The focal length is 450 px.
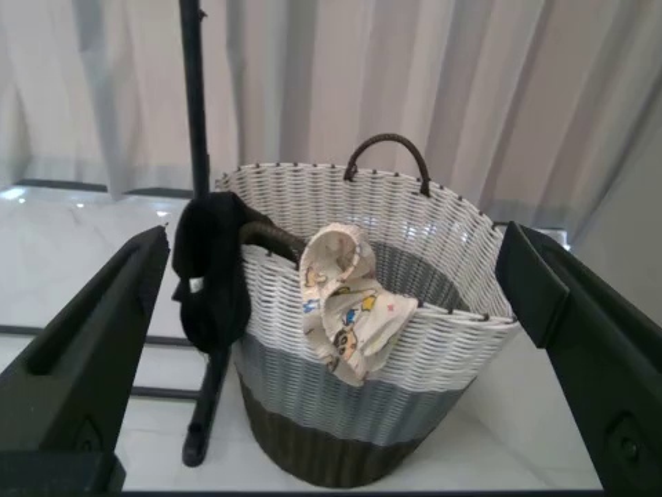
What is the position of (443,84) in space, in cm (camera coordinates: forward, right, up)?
(127.7, 31.4, 46.0)

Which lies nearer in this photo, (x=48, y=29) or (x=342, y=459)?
(x=342, y=459)

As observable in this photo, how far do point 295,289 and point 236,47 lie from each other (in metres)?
0.987

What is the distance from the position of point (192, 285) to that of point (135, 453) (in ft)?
1.414

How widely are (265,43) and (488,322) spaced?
3.384ft

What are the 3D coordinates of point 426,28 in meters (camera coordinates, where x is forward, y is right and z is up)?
(1.210, 0.255, 0.589)

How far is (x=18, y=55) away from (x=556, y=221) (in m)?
1.815

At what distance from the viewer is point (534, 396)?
3.285 ft

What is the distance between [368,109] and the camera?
135.4cm

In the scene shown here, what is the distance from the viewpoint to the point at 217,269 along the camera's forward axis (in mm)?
533

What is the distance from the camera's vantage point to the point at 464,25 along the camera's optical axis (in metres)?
1.188

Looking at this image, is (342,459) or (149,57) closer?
(342,459)

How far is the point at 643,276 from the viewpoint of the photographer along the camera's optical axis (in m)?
1.061

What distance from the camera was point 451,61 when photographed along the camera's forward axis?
124.0 centimetres

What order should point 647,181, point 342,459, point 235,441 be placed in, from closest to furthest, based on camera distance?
point 342,459, point 235,441, point 647,181

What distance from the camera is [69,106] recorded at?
1.409 metres

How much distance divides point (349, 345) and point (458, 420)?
54.9 centimetres

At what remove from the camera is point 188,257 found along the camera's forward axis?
53.2 cm

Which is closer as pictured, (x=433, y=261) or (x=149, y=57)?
(x=433, y=261)

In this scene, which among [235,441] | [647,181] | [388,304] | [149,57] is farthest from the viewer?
[149,57]

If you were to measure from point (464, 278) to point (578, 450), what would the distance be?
1.577 feet

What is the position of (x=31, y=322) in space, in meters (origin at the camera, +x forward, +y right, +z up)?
(0.982, -0.696, -0.172)

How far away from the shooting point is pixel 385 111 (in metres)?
1.363
